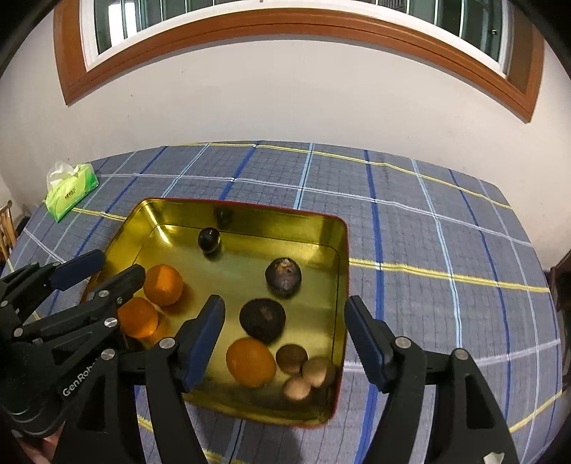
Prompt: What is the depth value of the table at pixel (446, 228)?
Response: ~10.3 in

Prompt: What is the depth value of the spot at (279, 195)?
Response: ~11.6 in

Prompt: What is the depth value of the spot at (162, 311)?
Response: ~7.4 in

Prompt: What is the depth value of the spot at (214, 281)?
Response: ~8.4 in

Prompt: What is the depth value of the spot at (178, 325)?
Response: ~7.1 in

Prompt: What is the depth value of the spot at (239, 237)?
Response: ~9.7 in

